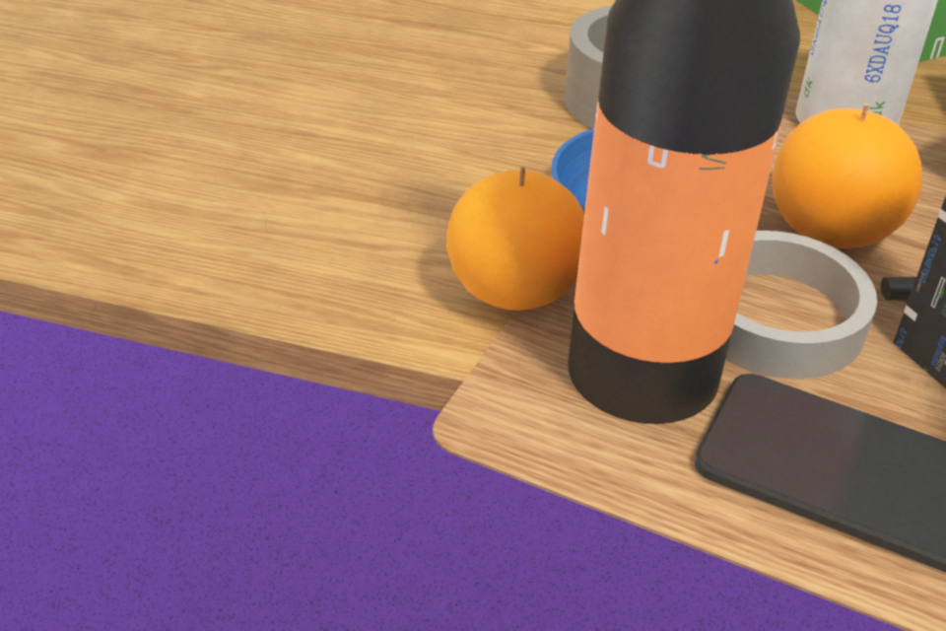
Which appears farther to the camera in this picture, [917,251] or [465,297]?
[917,251]

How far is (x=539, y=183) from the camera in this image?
0.577 meters

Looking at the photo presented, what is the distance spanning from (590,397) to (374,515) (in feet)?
3.591

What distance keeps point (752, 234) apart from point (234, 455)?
1.298m

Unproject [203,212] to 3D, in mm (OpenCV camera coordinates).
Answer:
(-157, -60, 668)

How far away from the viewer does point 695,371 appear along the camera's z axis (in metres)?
0.527

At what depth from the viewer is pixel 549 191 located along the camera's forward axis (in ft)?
1.883

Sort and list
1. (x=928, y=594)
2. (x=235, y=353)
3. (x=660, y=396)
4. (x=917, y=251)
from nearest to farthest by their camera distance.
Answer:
(x=928, y=594)
(x=660, y=396)
(x=235, y=353)
(x=917, y=251)

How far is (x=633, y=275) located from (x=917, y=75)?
1.460 feet

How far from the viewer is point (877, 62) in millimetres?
698

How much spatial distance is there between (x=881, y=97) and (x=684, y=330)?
0.978ft

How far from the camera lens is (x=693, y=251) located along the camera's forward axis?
0.479 m

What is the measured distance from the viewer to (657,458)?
0.528 meters

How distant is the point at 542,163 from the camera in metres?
0.721

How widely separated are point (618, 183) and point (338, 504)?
1.212m

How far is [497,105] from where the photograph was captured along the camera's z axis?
2.540 feet

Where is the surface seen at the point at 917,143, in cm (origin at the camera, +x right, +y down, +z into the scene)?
(29.1, -11.3, 75.0)

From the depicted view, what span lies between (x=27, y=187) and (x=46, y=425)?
1123 millimetres

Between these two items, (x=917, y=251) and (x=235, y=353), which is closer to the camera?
(x=235, y=353)

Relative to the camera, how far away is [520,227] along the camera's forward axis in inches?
22.06

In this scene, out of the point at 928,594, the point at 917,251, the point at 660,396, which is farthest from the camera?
the point at 917,251

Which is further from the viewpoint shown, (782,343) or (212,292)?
(212,292)

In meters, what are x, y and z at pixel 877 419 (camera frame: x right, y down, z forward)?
(0.191, 0.049, 0.540)
